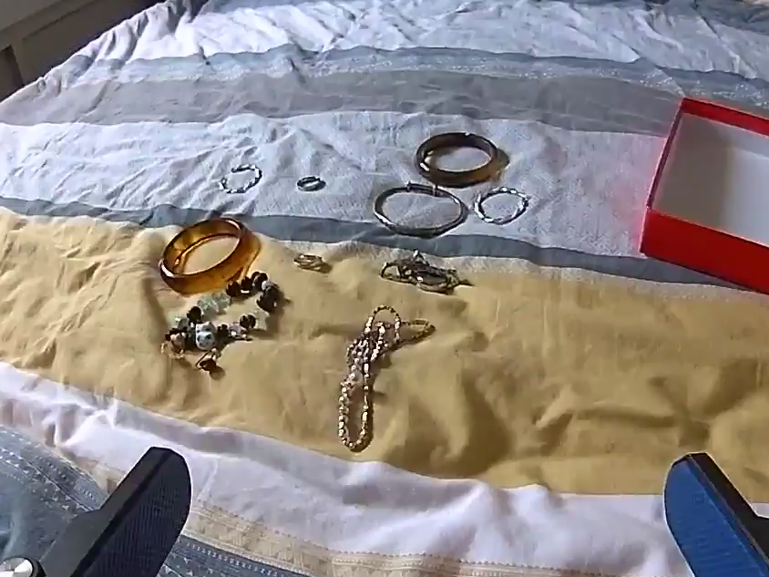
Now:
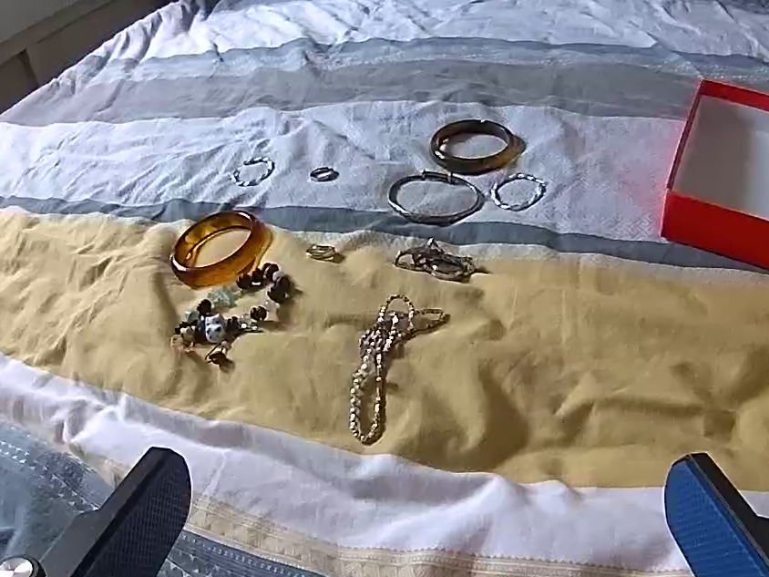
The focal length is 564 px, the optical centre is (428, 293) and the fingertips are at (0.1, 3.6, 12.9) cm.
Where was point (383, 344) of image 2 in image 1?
[370, 354]
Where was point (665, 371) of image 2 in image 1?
[642, 383]
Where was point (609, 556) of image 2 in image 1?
[586, 563]
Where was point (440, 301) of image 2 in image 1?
[425, 312]
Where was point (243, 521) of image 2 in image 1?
[237, 525]
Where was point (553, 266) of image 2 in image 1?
[535, 280]
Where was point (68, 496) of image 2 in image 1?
[62, 500]
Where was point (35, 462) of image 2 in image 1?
[29, 466]
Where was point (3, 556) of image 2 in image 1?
[1, 557]
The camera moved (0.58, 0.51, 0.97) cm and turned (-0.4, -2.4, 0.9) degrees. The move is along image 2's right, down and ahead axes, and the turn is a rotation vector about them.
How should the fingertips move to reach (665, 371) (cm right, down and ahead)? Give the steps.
In image 1: (642, 383)
Lens distortion: too large to triangulate
Depth ~ 28.1 cm
Right of the camera ~ 12.7 cm
Down from the camera ~ 4.2 cm
From the fingertips = (right, down, depth) - fingertips = (12.7, 4.2, 28.1) - (0.1, 3.6, 12.9) = (12.6, 0.6, 15.2) cm
Between the fingers? no
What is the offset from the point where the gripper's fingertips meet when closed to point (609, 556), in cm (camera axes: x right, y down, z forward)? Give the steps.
In image 1: (586, 563)
Lens distortion: too large to triangulate
Depth ~ 20.3 cm
Right of the camera ~ 7.4 cm
Down from the camera ~ 10.7 cm
From the fingertips = (right, down, depth) - fingertips = (7.4, 10.7, 20.3) - (0.1, 3.6, 12.9) = (7.3, 7.1, 7.4) cm
Between the fingers? no
